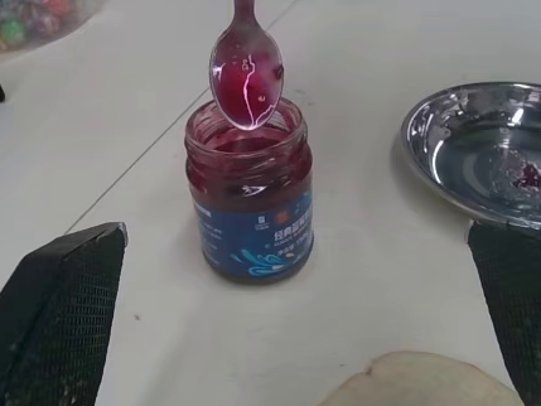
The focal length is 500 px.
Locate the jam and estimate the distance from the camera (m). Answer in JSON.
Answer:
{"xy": [249, 191], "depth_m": 0.200}

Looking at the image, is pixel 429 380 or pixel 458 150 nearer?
pixel 429 380

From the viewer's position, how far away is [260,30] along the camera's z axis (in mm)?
183

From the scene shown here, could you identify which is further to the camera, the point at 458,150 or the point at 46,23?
the point at 46,23

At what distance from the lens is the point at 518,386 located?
8.5 centimetres

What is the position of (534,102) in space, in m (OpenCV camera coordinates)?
(0.162, -0.062, 0.307)

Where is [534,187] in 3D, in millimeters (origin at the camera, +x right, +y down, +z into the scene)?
(146, -9, 279)

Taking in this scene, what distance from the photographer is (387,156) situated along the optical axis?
1.022 ft

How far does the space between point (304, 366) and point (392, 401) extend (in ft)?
0.131

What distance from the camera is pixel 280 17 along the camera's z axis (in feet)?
1.632

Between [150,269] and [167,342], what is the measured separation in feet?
0.151

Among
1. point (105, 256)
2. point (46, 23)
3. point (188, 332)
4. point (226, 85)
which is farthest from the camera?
point (46, 23)

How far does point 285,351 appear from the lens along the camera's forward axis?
215 mm

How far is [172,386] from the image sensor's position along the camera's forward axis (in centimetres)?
20.6

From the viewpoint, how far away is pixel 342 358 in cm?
21.0

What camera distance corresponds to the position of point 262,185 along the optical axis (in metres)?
0.199

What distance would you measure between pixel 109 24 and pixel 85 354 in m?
0.512

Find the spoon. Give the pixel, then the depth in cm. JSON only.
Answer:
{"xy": [244, 38], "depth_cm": 17.9}

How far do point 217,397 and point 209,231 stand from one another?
0.231 feet
